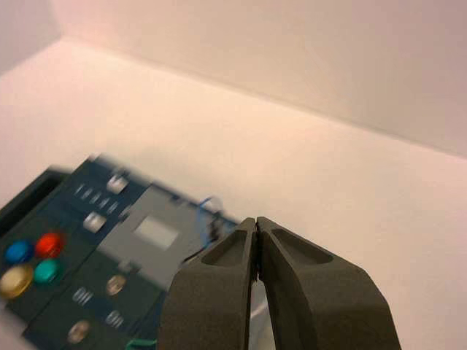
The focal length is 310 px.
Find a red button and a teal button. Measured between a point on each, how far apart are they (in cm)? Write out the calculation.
Red button: pixel (50, 243), depth ≈ 35.0 cm
Teal button: pixel (48, 267), depth ≈ 33.4 cm
Gap in the image plane ≈ 2.4 cm
Depth gap = 35.0 - 33.4 = 1.6 cm
Distance = √(gap in the image plane² + depth gap²) = √(2.4² + 1.6²) = 2.9 cm
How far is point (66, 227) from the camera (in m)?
0.371
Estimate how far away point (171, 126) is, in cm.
59.6
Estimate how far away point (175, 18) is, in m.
0.609
